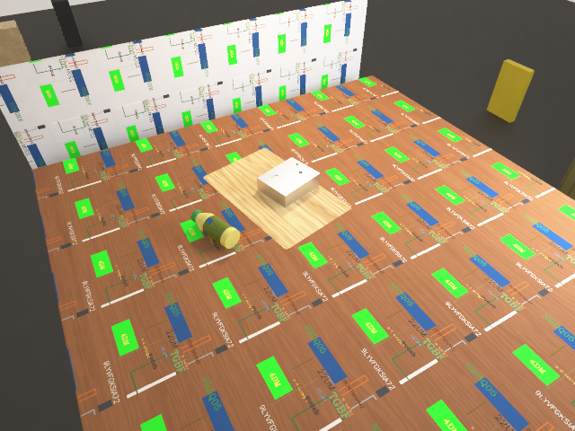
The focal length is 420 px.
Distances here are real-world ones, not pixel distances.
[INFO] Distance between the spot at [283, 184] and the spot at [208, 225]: 0.220 m
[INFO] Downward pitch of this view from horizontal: 43 degrees
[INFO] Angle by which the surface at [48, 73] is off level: 90 degrees
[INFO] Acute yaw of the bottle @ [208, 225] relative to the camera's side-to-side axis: 40 degrees
